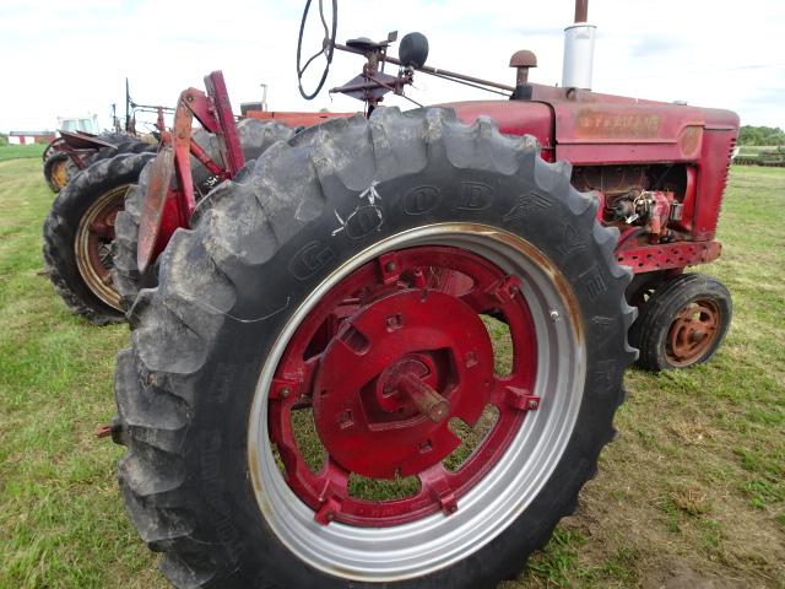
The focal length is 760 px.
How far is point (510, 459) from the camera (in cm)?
216.6
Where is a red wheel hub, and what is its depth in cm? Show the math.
Position in the image: (404, 382)
Edge pixels: (310, 504), (492, 264)
Size in pixels = sqrt((492 - 310)**2 + (504 - 264)**2) = 301 px
Actual size ~ 80.2 cm
Distance = focal length * actual size / size in pixels = 760 * 80.2 / 301 = 202.5 cm
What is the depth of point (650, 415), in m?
3.110
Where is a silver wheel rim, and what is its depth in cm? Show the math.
Position in the image: (496, 486)
Edge pixels: (321, 569), (564, 280)
Size in pixels = sqrt((564 - 321)**2 + (569 - 280)**2) = 378 px
Actual size ~ 100.5 cm
Distance = focal length * actual size / size in pixels = 760 * 100.5 / 378 = 202.1 cm
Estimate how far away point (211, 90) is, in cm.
215.8
